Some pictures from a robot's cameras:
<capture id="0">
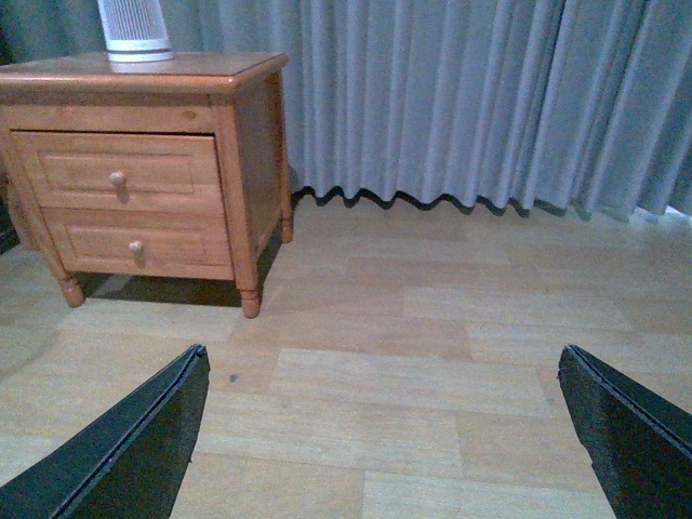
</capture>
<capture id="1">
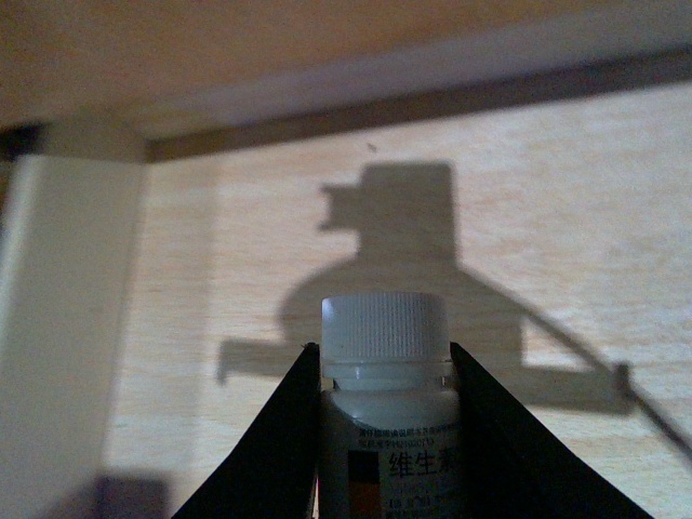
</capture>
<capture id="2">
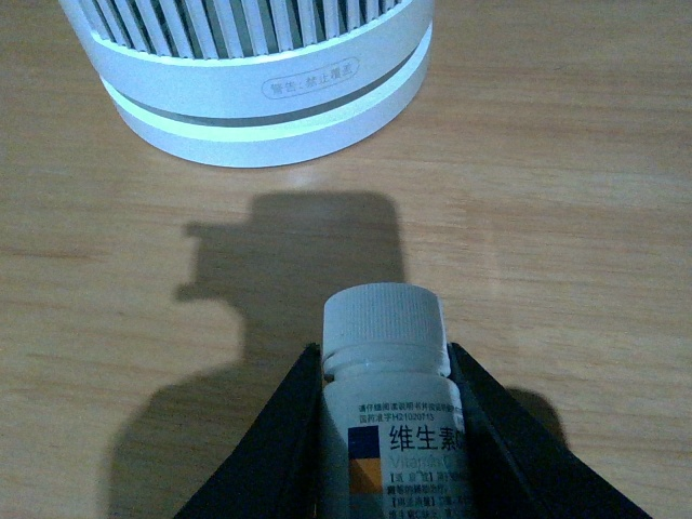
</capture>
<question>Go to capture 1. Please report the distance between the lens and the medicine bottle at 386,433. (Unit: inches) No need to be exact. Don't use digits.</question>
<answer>three inches</answer>
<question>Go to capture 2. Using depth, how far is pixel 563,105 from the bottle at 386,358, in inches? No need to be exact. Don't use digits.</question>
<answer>seven inches</answer>
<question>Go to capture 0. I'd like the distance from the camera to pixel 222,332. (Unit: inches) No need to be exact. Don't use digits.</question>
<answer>thirty-six inches</answer>
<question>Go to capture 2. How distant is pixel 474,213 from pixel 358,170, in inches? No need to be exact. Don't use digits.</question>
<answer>two inches</answer>
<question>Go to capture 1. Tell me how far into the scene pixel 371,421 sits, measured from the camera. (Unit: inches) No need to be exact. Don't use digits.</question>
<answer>three inches</answer>
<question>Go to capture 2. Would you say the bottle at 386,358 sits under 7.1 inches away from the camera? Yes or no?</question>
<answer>yes</answer>
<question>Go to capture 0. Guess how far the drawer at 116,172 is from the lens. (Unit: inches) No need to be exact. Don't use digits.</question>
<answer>thirty inches</answer>
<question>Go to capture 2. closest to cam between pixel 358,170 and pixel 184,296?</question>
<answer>pixel 184,296</answer>
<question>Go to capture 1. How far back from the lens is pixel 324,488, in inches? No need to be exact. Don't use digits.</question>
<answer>three inches</answer>
